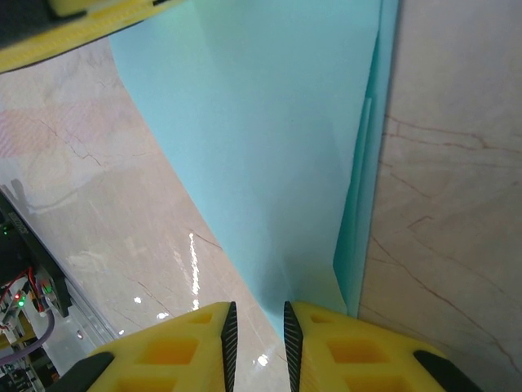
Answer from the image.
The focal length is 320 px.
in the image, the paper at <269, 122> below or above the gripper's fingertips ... above
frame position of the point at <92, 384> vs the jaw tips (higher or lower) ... lower
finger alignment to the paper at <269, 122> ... right by 0 in, up by 2 in
